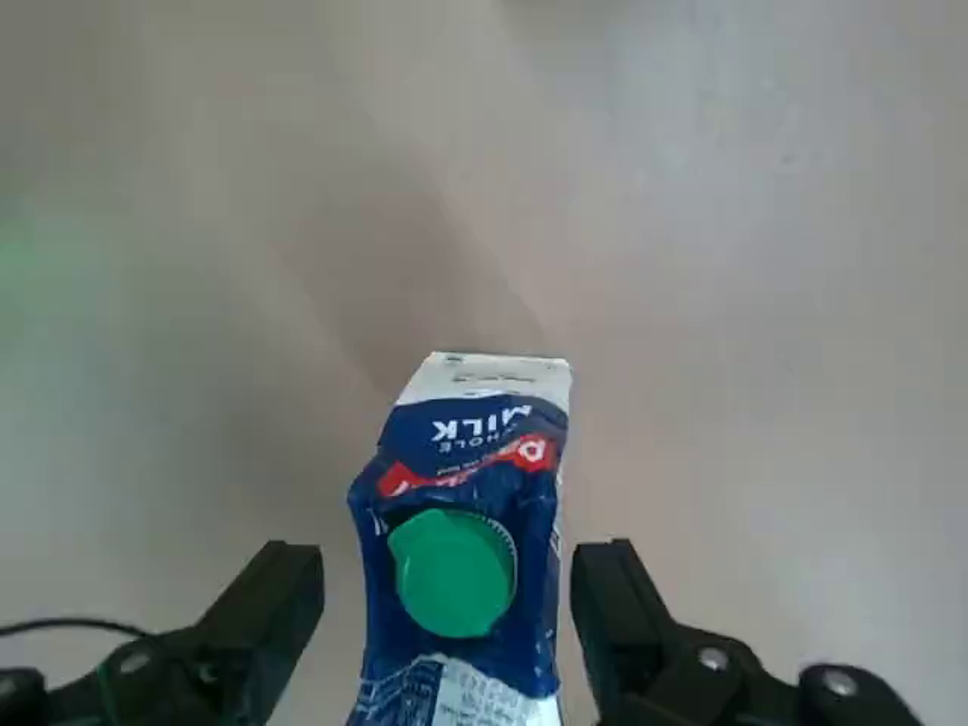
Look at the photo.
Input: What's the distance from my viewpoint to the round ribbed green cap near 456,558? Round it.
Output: 6 inches
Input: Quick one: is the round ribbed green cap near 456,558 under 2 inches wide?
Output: yep
